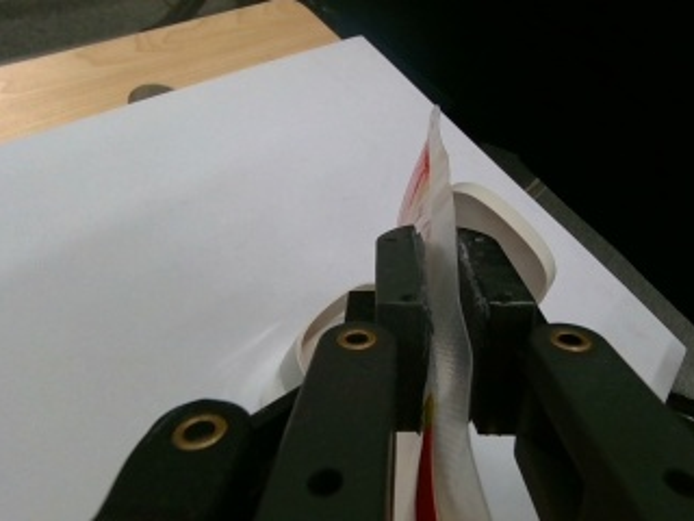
the point at (400, 46) depth estimate ... 104 cm.
point-to-point distance the point at (14, 428)–the point at (387, 385) ... 28 cm.
camera depth of the point at (382, 359) ... 7 cm.
